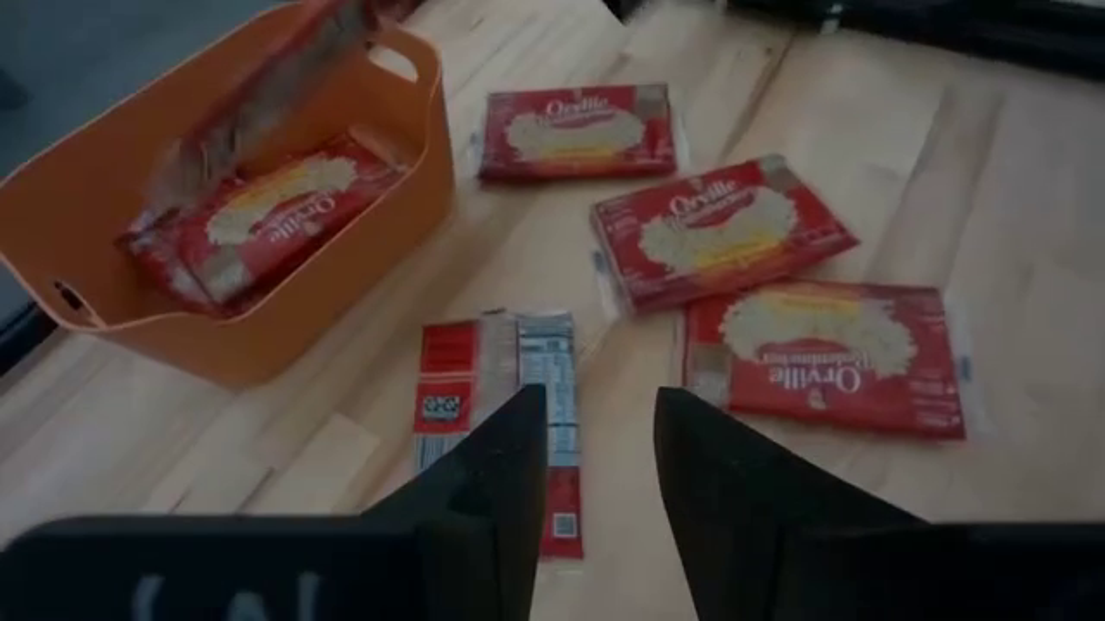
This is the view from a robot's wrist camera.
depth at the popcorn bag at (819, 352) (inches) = 13.9
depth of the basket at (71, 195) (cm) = 36.9
